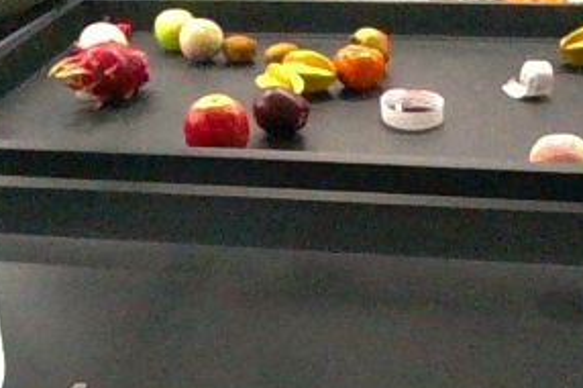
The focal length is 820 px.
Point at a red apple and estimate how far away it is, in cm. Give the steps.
Location: (215, 119)
Edge pixels: (184, 120), (247, 120)
Size in pixels = 247 − 184 = 63 px
Physical size ≈ 8.9 cm
Depth = focal length × physical size / size in pixels = 820 × 8.9 / 63 = 115.8 cm
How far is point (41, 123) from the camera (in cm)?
126.6
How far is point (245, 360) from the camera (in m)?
0.788
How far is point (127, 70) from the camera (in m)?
1.322
